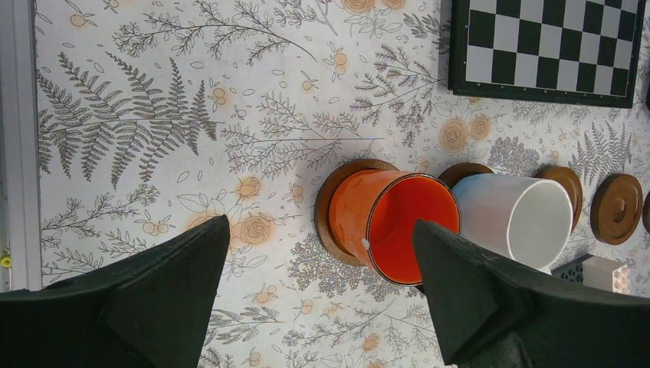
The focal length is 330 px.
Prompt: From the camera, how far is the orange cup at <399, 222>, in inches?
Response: 13.1 inches

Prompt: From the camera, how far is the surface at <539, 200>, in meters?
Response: 0.330 meters

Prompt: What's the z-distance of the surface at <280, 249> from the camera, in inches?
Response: 12.3 inches

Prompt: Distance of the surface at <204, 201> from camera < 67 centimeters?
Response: yes

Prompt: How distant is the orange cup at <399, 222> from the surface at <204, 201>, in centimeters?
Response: 18.7 centimeters

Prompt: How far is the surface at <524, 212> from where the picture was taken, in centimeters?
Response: 35.1 centimeters

